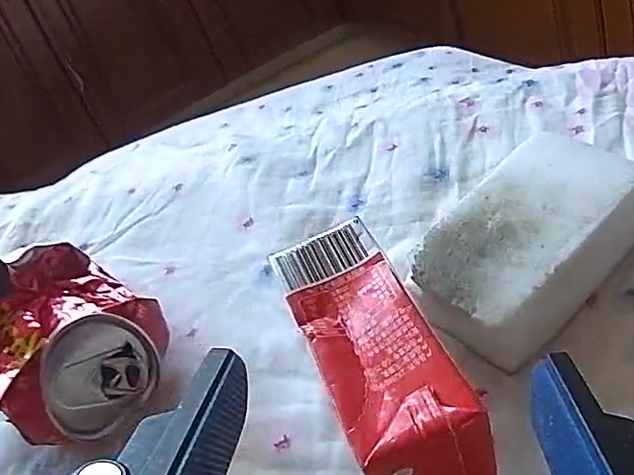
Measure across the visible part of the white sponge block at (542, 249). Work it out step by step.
Actual span ≈ 5.6 cm
Edges: (471, 187), (593, 293)
Span in the image = √((593 - 471)² + (293 - 187)²) = 162 px
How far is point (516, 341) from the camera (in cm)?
17.1
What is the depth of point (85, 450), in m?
0.200
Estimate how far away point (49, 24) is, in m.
1.181
